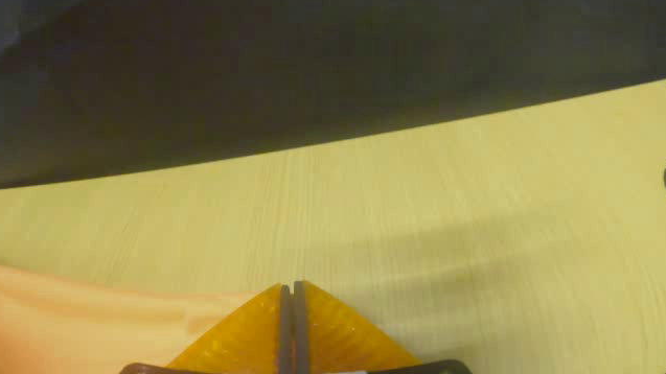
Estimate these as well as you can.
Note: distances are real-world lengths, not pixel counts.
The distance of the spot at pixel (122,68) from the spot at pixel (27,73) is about 12.1 cm.
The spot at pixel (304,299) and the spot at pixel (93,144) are 28.3 cm apart.
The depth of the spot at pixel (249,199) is 24.6 cm.
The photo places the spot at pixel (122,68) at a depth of 21.5 cm.
